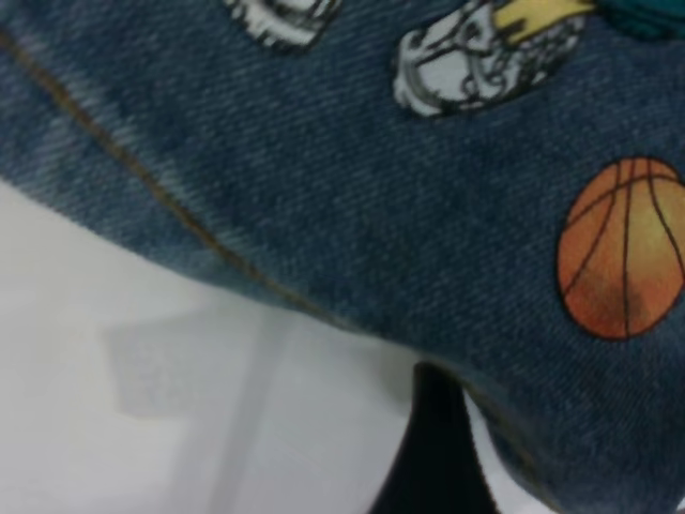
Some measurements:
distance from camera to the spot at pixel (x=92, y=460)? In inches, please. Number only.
5.9

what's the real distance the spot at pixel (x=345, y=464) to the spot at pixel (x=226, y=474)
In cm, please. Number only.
2.8

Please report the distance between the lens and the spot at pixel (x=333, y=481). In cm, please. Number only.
16.2

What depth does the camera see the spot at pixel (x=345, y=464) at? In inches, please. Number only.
6.3

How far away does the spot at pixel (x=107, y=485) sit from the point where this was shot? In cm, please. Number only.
15.4

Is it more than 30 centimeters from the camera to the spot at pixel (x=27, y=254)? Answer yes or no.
No

